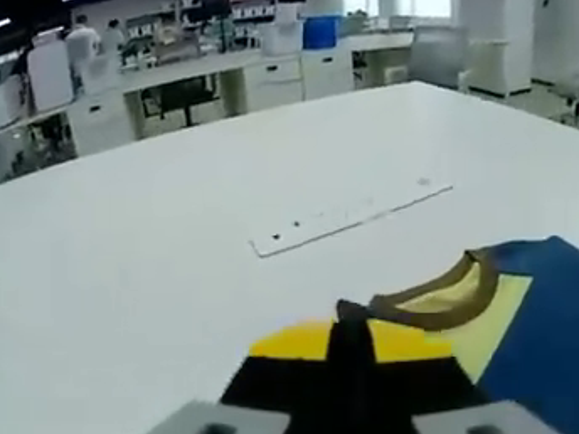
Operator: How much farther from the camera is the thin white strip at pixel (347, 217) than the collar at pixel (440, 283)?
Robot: The range offset of the thin white strip at pixel (347, 217) beyond the collar at pixel (440, 283) is 132 mm.
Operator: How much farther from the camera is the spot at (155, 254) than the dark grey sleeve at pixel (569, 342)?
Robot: The range offset of the spot at (155, 254) beyond the dark grey sleeve at pixel (569, 342) is 219 mm.
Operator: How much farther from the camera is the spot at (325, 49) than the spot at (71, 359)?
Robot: The range offset of the spot at (325, 49) beyond the spot at (71, 359) is 2060 mm.
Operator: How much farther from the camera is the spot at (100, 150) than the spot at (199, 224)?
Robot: The range offset of the spot at (100, 150) beyond the spot at (199, 224) is 1484 mm.
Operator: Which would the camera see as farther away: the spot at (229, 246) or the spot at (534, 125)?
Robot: Of the spot at (229, 246) and the spot at (534, 125), the more distant from the viewpoint is the spot at (534, 125).
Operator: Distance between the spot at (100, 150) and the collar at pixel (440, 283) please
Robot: A string stretched from the spot at (100, 150) to the collar at pixel (440, 283) would measure 2173 mm.
